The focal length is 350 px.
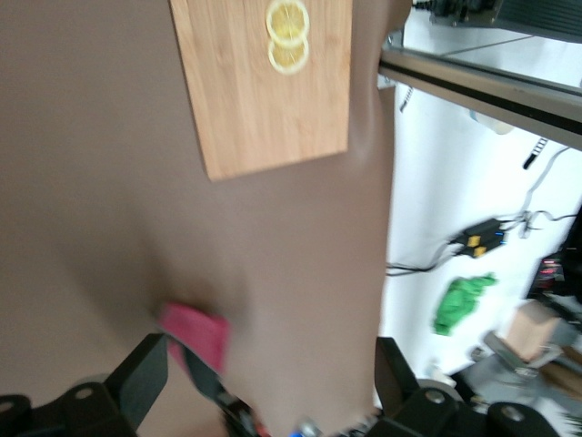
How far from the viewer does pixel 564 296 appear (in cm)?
121.1

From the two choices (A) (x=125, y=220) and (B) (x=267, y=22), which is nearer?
(B) (x=267, y=22)

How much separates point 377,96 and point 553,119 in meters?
0.287

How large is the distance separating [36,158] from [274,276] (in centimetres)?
43.4

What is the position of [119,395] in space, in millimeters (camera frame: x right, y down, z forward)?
(-56, 56, 112)

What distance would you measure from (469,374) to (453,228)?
0.862m

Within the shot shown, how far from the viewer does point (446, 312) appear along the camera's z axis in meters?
1.035

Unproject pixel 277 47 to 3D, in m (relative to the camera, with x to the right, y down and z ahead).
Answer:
(-0.022, -0.236, 0.475)

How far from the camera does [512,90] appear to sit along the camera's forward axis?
14.67 inches

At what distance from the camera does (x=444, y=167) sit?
0.737 meters

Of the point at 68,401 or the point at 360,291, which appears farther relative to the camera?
the point at 360,291

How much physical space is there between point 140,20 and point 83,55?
78mm

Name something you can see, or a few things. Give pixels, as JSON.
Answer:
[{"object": "cloth", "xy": [198, 330]}]

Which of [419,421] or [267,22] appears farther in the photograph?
[267,22]

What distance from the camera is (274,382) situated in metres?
0.914

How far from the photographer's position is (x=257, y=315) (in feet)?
2.460

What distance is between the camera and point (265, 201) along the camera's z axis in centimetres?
60.8

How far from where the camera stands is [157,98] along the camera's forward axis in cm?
46.1
